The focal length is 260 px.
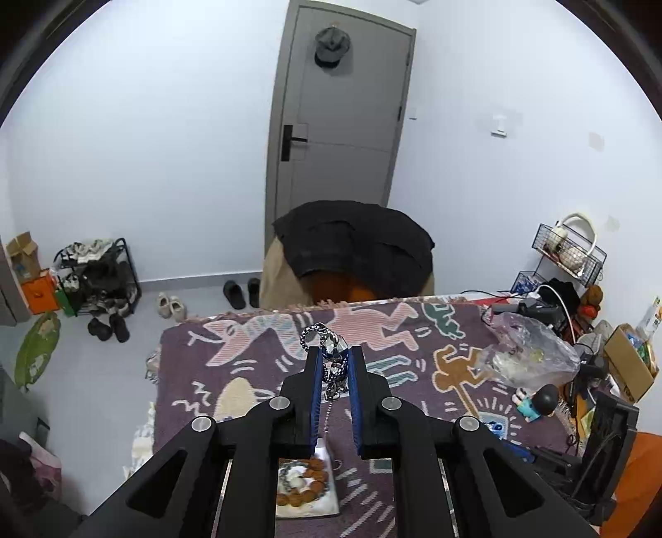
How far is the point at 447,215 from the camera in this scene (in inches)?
49.63

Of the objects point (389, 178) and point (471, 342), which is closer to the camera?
point (471, 342)

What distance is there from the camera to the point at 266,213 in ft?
5.246

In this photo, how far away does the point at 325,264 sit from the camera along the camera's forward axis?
2.189ft

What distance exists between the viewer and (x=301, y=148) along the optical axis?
141.9 centimetres

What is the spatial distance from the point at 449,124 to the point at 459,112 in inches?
3.95

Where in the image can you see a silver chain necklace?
(331, 364)

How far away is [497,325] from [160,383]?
0.714 meters

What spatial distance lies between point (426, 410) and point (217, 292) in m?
1.682

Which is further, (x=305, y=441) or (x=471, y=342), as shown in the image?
(x=471, y=342)

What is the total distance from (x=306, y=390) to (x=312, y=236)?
2.029 ft

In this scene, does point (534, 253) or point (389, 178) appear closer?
point (534, 253)

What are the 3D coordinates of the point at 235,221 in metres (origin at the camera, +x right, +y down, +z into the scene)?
(-0.649, -0.441, 1.570)

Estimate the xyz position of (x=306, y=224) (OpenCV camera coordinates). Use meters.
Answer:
(-0.074, -0.178, 0.696)

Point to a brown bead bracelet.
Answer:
(304, 482)

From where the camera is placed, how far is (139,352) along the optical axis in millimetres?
1178

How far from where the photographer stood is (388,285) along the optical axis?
2.369 feet

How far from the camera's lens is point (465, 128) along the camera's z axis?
1.002 metres

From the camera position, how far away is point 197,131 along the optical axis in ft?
3.743
